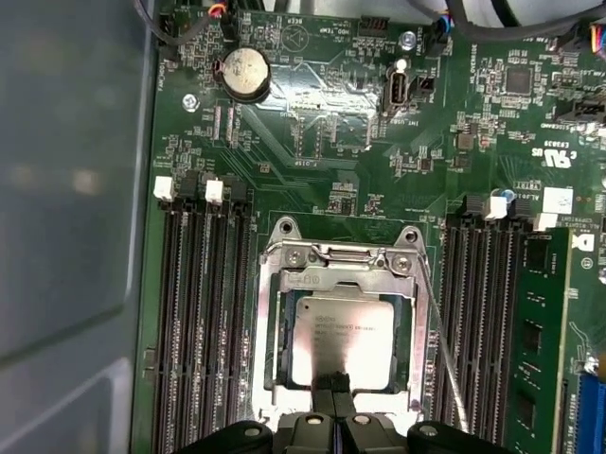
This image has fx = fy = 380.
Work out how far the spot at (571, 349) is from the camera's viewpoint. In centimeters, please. 17.0 cm
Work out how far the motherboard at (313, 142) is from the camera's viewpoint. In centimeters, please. 16.7 cm
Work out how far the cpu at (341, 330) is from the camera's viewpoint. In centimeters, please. 16.0 cm
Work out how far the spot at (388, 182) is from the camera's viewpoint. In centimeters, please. 16.8 cm
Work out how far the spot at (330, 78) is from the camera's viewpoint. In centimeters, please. 16.7 cm
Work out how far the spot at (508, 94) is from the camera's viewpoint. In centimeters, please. 16.8 cm
